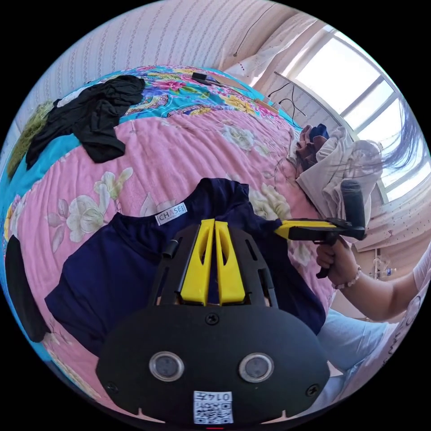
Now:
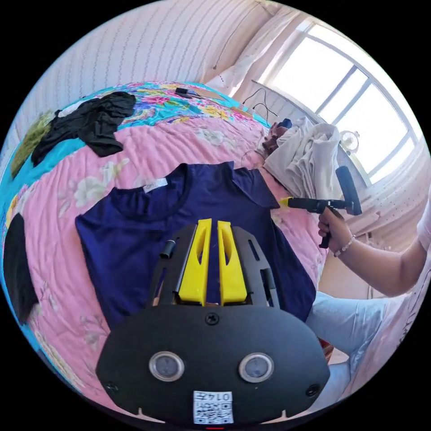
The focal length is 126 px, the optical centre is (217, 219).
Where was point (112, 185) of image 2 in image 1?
[113, 210]
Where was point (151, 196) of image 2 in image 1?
[166, 232]
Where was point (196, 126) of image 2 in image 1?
[220, 121]
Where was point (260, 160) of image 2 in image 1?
[292, 173]
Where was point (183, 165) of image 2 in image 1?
[208, 183]
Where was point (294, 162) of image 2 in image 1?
[333, 184]
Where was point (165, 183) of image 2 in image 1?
[185, 211]
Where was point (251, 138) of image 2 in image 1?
[281, 141]
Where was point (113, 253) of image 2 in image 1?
[125, 308]
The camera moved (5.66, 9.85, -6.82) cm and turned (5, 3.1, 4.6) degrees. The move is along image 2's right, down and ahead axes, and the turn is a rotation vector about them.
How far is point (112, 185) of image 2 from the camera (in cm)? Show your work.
In image 1: (113, 210)
Lens distortion: too large to triangulate
Estimated depth ≈ 23.3 cm
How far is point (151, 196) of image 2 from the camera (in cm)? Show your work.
In image 1: (166, 232)
Lens distortion: too large to triangulate
Estimated depth ≈ 25.9 cm
